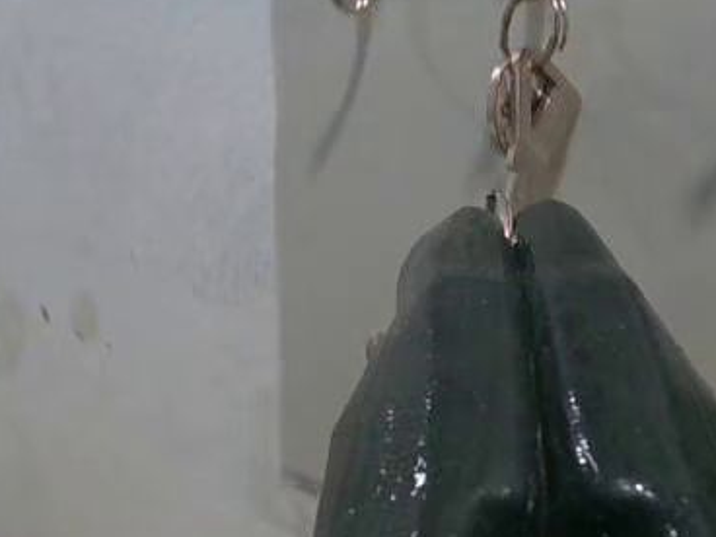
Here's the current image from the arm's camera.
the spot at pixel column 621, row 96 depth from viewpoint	18 centimeters.
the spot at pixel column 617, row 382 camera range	6 centimeters.
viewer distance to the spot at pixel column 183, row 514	36 centimeters.
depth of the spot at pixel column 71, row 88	36 centimeters.
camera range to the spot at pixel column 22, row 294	43 centimeters.
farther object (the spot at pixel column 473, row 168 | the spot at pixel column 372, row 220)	The spot at pixel column 372, row 220.
